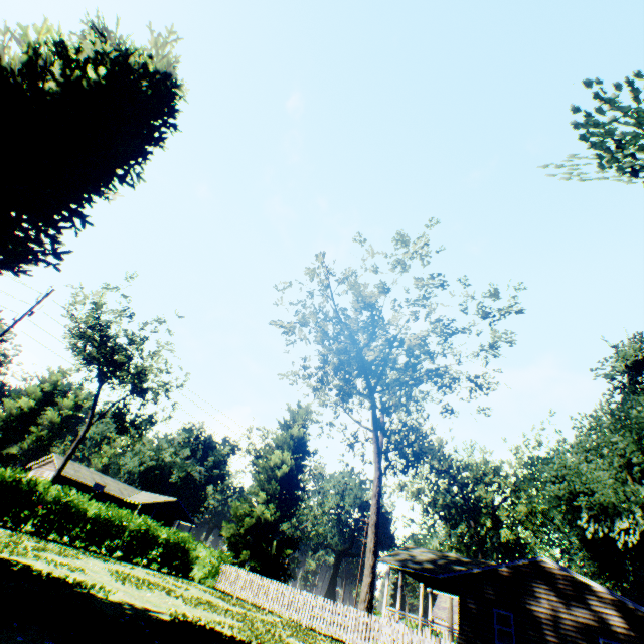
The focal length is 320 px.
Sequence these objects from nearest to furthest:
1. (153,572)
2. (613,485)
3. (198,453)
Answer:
(153,572), (613,485), (198,453)

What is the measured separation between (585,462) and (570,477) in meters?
2.73

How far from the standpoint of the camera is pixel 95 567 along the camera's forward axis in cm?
1238

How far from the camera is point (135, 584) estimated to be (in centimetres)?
1132

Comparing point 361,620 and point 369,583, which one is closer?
point 361,620

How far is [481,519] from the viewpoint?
125 feet

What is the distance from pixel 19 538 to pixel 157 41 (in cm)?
2154

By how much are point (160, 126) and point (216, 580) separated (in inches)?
1013

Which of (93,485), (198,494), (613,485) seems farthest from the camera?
(198,494)

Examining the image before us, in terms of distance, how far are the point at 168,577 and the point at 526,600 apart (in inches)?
820

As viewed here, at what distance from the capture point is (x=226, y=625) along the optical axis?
32.6ft

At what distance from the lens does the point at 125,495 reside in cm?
4878

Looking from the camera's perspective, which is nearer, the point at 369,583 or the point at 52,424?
the point at 369,583

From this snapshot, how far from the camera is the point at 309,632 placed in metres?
14.4

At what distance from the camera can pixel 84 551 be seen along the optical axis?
1476cm

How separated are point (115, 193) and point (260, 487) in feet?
86.8

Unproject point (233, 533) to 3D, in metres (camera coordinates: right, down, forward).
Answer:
(-7.22, 17.38, 26.42)

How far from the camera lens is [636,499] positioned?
22.3m

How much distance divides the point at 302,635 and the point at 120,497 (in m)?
46.5

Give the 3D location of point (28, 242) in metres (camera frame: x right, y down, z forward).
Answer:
(-10.54, -2.87, 11.57)

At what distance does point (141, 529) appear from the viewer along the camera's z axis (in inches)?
777

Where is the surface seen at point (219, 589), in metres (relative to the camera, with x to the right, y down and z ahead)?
(-6.43, 16.81, 20.27)

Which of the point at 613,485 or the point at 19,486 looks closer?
the point at 19,486
